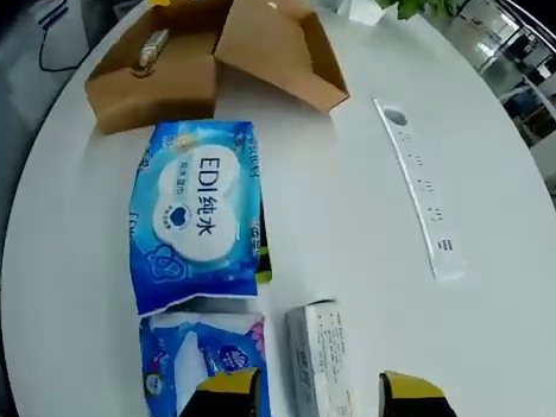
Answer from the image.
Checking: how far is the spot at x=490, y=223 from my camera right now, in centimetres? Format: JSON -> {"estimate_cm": 29.4}
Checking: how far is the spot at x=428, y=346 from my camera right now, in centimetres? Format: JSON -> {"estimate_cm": 20.1}
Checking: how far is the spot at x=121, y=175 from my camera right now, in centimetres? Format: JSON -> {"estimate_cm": 24.4}
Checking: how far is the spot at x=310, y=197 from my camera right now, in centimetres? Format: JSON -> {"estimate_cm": 25.8}
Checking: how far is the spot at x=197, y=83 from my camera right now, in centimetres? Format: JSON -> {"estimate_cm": 23.8}
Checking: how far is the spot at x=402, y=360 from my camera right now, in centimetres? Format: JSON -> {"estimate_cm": 19.3}
